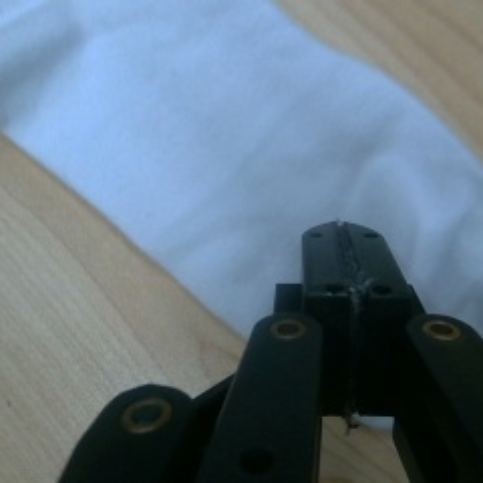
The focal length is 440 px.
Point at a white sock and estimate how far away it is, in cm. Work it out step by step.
Location: (228, 135)
Endpoints: (145, 251), (305, 34)
Apparent span = sqrt((305 - 145)^2 + (251 - 34)^2) = 270 px
Real span ≈ 8.3 cm
Distance = focal length * real span / apparent span = 440 * 8.3 / 270 = 13.5 cm
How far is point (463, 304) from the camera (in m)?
0.105
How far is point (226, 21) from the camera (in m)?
0.135
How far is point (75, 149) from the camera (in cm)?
12.4
